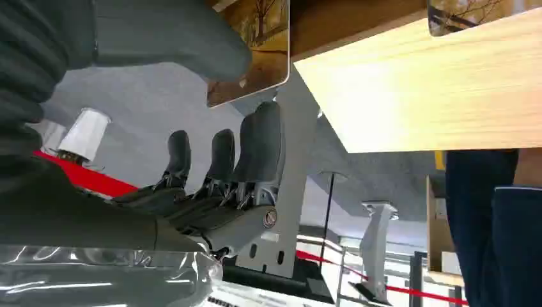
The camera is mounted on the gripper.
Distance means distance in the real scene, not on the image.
Distance (point (463, 22), point (438, 17)):
0.6 centimetres
camera-nearest of point (260, 244) and point (438, 17):
Point (438, 17)
camera depth of point (463, 22):
6.9 centimetres
